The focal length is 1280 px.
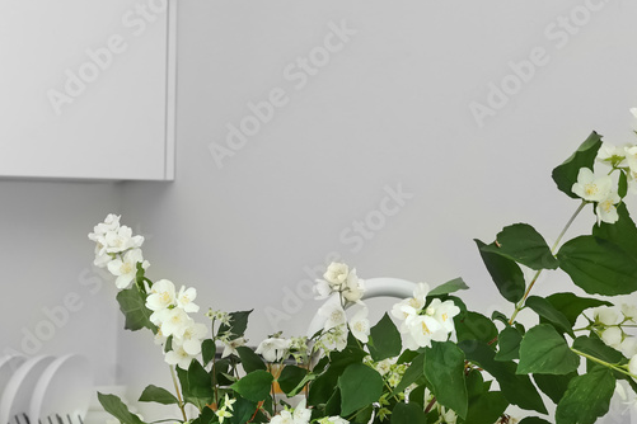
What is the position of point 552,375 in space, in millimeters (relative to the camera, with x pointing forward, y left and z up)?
(1175, -211, -148)

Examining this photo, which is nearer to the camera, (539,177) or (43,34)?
(539,177)

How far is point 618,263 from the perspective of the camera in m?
1.15

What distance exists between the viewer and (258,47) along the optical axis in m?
2.31

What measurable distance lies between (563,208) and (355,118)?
0.50 m

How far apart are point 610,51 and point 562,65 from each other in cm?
8

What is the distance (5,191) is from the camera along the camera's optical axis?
2787 millimetres

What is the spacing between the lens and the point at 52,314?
2830 mm

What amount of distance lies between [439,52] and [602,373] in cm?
83

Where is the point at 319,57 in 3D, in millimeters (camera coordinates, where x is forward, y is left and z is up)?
(2109, -1, 250)

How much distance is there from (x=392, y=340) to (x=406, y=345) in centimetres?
65

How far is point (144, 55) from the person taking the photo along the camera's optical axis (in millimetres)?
2600

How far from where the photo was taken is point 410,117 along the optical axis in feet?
6.20

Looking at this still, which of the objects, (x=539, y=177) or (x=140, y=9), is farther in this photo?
(x=140, y=9)

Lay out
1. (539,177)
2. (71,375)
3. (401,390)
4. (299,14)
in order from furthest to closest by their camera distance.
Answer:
(71,375) → (299,14) → (539,177) → (401,390)

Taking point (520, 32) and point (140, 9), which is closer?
point (520, 32)

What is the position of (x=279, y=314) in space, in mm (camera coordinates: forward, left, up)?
(2173, 67, -174)

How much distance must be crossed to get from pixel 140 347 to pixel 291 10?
2.88ft

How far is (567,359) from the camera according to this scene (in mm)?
1066

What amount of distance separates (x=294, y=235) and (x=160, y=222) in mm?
593

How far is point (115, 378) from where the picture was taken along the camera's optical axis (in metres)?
2.88

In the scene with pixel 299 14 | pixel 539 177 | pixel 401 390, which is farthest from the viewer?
pixel 299 14

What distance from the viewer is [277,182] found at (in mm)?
2213
